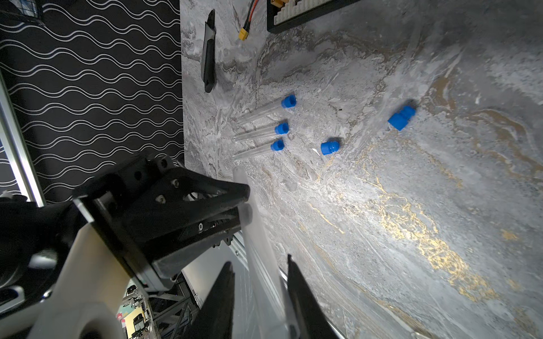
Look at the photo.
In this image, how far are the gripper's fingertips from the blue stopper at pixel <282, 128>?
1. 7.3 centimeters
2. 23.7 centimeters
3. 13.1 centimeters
2. 23.7 centimeters

